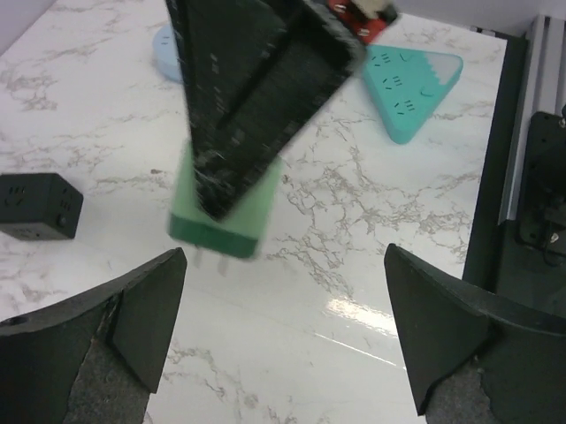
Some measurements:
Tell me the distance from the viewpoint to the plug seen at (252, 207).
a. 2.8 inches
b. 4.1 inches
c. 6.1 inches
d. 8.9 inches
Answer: c.
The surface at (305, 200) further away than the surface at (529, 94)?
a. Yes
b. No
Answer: b.
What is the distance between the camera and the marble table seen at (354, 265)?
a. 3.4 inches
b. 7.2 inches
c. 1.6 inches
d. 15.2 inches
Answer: d.
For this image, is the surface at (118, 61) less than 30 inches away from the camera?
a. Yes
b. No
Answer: a.
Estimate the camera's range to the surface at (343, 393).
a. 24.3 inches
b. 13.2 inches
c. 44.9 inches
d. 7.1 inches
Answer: b.
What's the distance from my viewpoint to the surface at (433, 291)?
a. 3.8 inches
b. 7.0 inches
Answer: a.
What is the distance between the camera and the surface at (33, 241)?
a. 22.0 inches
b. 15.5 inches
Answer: b.
